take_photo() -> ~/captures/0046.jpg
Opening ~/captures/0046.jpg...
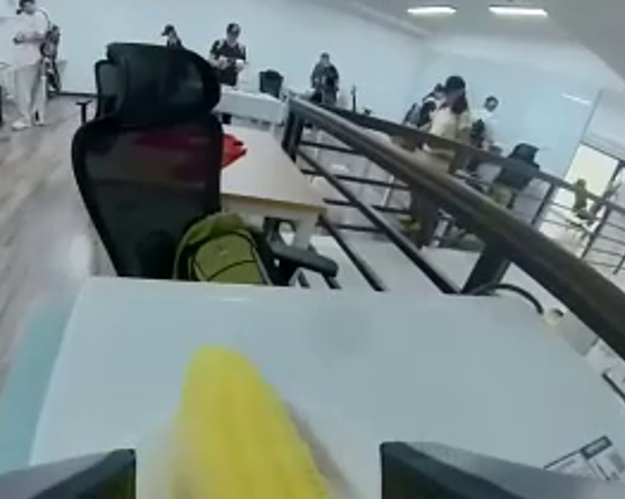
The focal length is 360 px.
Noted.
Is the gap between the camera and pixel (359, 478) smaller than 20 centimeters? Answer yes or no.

Yes

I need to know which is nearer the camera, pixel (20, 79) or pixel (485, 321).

pixel (485, 321)

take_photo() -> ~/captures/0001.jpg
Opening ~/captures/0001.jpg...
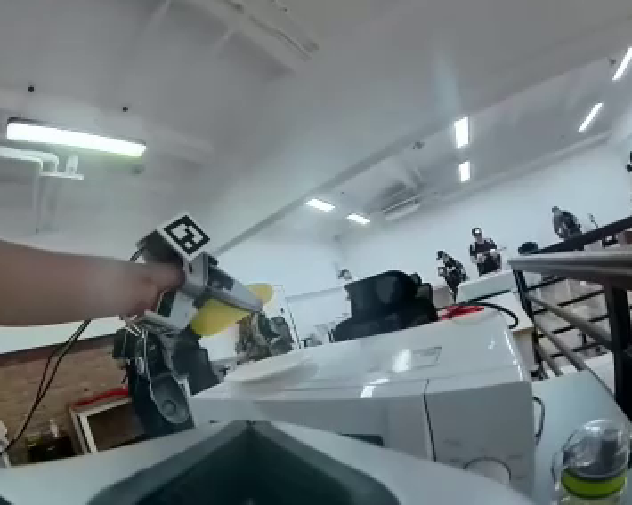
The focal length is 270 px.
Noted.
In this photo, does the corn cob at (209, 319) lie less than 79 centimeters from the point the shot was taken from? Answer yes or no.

Yes

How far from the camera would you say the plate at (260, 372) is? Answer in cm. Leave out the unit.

35.6

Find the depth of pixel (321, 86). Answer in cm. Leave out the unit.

246.0

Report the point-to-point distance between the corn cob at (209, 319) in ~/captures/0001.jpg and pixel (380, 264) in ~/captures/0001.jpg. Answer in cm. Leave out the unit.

639.5

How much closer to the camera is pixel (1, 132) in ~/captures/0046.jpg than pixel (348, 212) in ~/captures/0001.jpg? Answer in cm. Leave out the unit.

254.6

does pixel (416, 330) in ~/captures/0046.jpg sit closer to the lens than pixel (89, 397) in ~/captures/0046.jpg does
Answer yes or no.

No

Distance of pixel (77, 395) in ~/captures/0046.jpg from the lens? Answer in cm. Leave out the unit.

13.8

